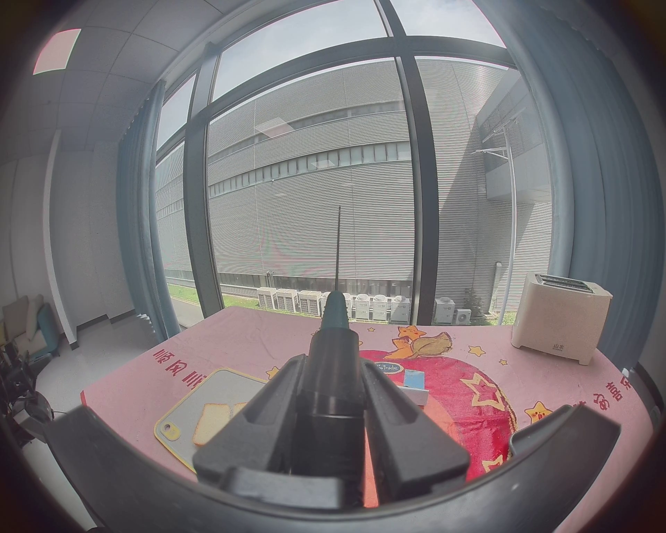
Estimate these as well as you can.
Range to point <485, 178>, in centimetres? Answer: The depth is 60.6 cm.
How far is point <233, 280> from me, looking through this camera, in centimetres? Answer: That's 122.7 cm.
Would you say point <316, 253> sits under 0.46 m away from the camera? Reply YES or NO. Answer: NO.
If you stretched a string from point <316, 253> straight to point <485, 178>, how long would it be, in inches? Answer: About 35.7 in, straight-line.
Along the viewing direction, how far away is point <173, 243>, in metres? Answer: Looks like 1.371 m.
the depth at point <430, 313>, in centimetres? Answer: 67.8 cm or so.
